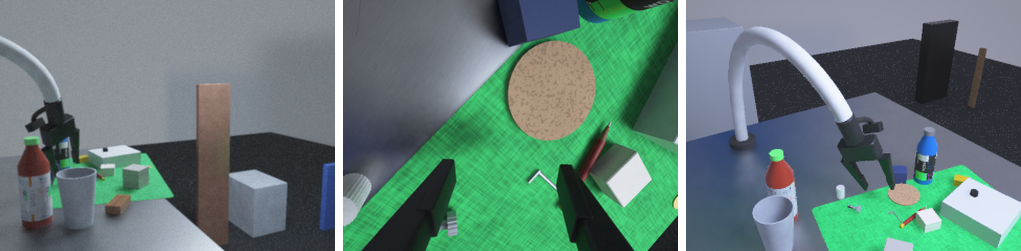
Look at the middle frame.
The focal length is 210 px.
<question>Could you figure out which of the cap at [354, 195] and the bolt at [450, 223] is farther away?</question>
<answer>the bolt</answer>
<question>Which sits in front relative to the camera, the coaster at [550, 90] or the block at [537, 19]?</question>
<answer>the block</answer>
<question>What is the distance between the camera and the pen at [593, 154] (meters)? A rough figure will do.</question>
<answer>about 0.21 meters</answer>
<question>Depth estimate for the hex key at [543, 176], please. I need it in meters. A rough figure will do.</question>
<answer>about 0.20 meters</answer>
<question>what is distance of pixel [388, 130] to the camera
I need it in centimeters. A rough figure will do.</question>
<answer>about 15 centimeters</answer>
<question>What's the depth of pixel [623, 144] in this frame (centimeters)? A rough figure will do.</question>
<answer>about 23 centimeters</answer>
